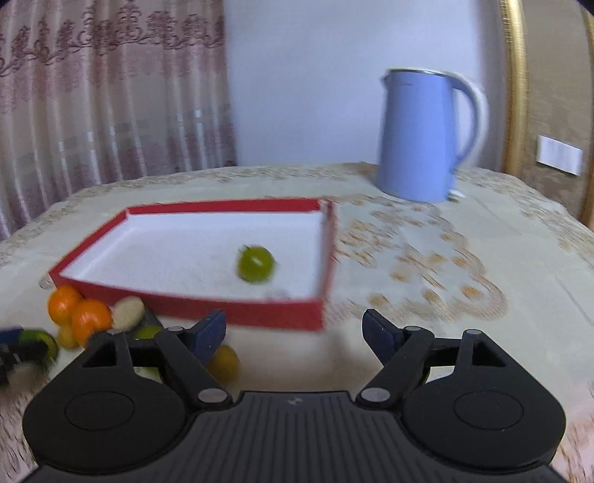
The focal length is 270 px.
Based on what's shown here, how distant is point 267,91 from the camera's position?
1.138 metres

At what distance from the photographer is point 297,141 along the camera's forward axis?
119.7 cm

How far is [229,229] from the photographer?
363 millimetres

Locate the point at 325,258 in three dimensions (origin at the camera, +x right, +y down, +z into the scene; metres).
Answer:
(0.032, 0.012, 0.288)

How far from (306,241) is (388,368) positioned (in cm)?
26.3

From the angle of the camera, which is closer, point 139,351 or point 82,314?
point 139,351

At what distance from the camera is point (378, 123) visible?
989mm

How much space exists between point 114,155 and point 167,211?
2.693 ft

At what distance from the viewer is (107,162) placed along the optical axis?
878mm

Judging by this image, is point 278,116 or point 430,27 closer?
point 430,27

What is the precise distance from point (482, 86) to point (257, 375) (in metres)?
1.070

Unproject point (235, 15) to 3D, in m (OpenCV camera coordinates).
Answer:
(-0.290, -1.132, 0.988)

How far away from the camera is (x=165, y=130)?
3.414 feet

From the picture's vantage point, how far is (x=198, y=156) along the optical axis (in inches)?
49.56

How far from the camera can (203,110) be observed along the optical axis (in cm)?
119.7

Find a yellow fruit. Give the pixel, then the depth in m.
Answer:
(224,362), 0.165 m

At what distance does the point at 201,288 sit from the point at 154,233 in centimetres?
17.0

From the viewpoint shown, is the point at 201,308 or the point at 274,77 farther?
the point at 274,77
